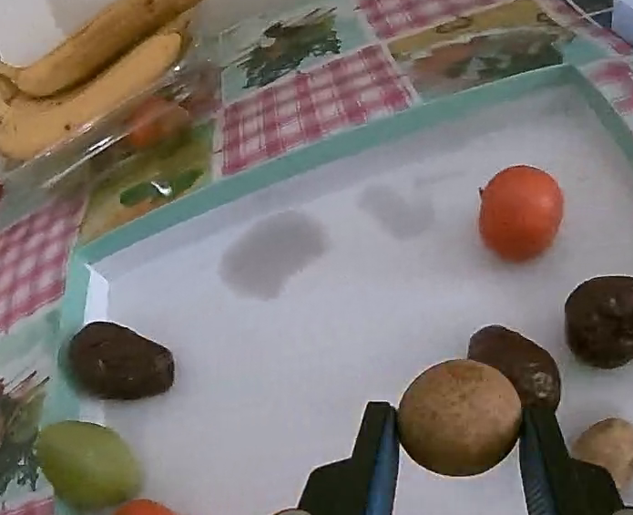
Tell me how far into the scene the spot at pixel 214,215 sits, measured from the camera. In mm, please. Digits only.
298

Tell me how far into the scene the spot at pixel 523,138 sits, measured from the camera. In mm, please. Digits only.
264

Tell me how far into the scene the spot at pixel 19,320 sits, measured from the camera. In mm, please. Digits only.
345

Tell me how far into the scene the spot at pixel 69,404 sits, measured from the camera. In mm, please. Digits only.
254

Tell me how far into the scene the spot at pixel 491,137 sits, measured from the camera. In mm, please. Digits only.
272

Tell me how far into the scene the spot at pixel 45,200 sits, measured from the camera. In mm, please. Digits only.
430

